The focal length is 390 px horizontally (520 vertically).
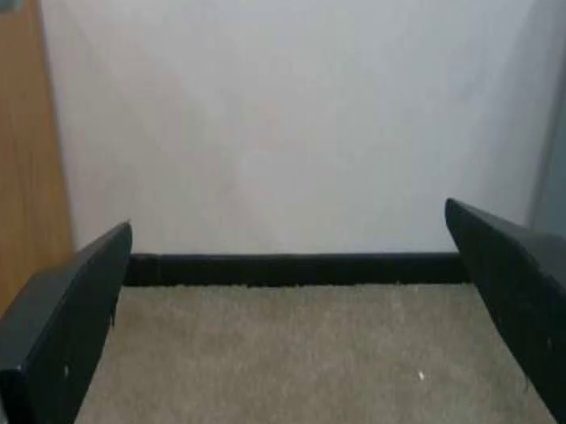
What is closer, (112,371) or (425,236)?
(112,371)

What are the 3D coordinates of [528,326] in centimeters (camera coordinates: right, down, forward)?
(5.6, 2.0, 9.4)

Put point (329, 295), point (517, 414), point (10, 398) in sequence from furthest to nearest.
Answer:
1. point (329, 295)
2. point (517, 414)
3. point (10, 398)

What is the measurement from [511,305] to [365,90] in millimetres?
575

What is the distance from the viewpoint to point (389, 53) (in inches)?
24.61

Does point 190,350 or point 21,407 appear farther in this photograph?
point 190,350

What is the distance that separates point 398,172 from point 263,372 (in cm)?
34.4

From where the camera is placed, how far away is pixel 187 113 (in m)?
0.634

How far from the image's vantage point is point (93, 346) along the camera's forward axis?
10.0 cm

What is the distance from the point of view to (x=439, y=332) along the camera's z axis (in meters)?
0.685

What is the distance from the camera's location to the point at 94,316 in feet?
0.331

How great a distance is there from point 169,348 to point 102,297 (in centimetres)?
56.6

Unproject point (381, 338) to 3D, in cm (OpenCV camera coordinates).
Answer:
(16.4, 15.8, 67.4)

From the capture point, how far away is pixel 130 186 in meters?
0.669

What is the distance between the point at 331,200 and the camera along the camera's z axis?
707 mm

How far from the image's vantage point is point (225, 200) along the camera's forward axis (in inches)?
27.26

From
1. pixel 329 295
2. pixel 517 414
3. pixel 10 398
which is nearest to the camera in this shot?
pixel 10 398

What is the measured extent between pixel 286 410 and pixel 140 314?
296 millimetres

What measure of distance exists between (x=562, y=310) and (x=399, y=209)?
25.97 inches

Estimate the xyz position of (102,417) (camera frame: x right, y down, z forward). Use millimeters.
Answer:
(-254, 215, 539)

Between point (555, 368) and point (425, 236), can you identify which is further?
point (425, 236)

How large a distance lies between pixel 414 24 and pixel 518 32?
16.9cm

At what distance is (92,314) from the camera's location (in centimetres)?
10.0
